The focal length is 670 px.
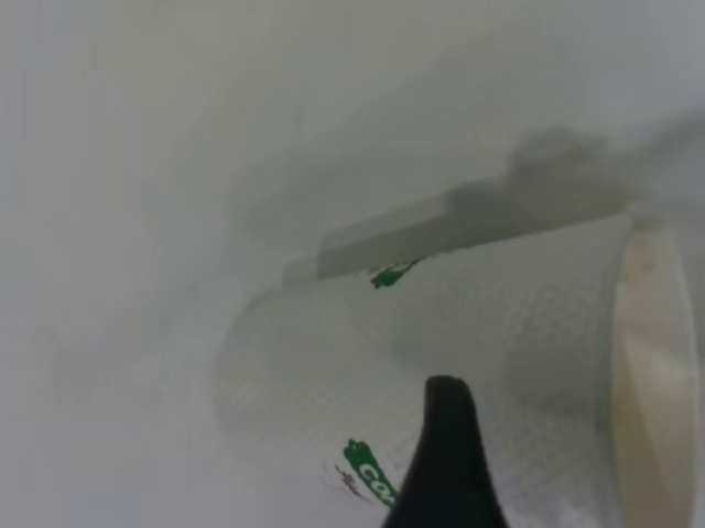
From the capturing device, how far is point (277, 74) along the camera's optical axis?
0.247 metres

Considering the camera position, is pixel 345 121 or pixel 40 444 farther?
pixel 40 444

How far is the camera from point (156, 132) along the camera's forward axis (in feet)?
0.913

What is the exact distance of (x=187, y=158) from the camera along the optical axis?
0.277 meters

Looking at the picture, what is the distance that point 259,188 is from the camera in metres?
0.267

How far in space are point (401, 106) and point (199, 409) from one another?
0.591 ft

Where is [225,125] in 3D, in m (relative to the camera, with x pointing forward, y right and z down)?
(0.264, -0.052, -0.057)

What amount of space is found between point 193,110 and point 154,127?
2.2 centimetres

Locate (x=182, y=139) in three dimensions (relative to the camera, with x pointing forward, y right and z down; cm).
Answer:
(27.4, -7.2, -5.4)

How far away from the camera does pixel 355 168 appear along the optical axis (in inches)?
9.67

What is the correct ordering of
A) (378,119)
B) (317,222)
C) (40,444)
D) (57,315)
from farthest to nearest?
(40,444)
(57,315)
(317,222)
(378,119)

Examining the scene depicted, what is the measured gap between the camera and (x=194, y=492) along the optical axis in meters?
0.347

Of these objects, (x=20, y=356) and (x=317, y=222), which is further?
(x=20, y=356)

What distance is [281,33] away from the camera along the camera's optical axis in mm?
240

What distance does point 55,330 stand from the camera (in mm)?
350

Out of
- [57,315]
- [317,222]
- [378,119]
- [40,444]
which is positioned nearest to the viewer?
[378,119]

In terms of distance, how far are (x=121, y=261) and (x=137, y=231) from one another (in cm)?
2.0

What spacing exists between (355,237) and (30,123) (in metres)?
0.163

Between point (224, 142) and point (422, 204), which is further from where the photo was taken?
point (224, 142)

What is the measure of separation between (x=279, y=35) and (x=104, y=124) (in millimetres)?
95

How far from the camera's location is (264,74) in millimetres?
249

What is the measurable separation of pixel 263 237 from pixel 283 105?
2.14 inches

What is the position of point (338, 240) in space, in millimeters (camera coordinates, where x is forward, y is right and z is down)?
(259, -8, -12)
